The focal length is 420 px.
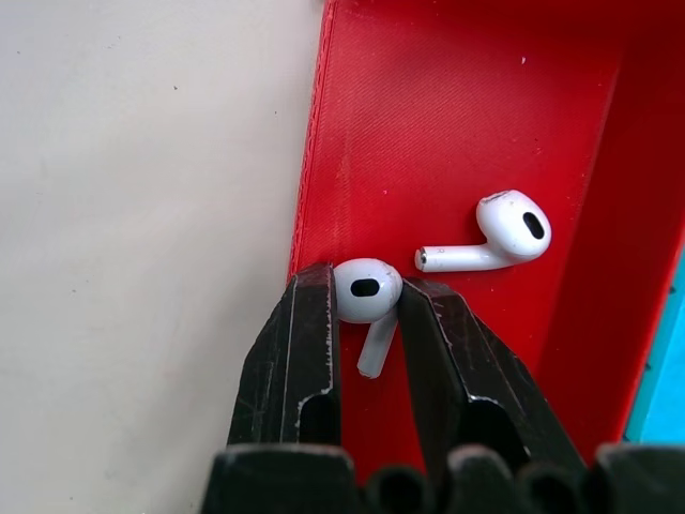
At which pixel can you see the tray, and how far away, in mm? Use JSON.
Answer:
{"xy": [450, 119], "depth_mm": 106}

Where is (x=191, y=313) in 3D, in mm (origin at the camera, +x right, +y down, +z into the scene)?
(-39, 15, 112)

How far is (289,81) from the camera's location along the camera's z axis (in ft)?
0.340

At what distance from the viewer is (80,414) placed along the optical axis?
11.5cm

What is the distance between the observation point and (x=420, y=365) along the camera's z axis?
0.262 feet

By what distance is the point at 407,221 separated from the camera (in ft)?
0.362

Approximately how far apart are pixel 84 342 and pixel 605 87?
0.502 feet

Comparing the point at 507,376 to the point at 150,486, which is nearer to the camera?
the point at 507,376

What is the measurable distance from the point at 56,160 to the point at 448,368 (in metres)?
0.104

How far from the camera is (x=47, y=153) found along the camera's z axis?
0.104 m

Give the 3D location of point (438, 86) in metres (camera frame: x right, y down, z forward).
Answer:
(0.025, -0.042, 0.104)

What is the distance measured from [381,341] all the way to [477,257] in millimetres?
33

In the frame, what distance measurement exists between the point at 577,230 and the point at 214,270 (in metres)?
0.098

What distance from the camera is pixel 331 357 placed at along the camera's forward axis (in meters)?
0.064

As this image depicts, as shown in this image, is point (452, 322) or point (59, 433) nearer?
point (452, 322)

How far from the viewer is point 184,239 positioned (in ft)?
0.357

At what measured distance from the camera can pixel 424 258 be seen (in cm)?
10.8
